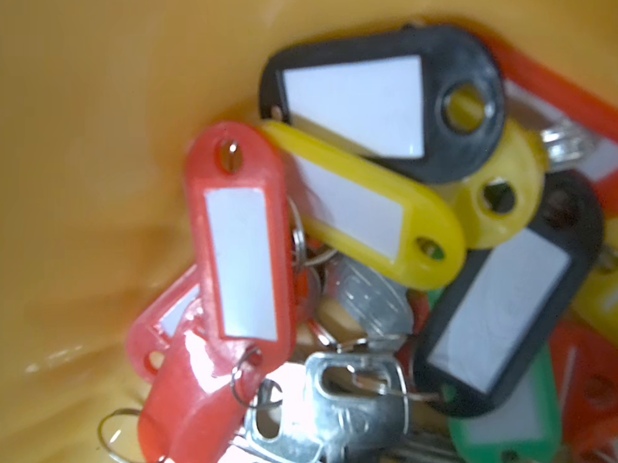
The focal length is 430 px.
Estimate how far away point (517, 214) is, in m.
0.070
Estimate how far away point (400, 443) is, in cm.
9.2
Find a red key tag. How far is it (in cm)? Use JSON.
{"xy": [232, 167], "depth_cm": 8.3}
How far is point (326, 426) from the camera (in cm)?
9.5
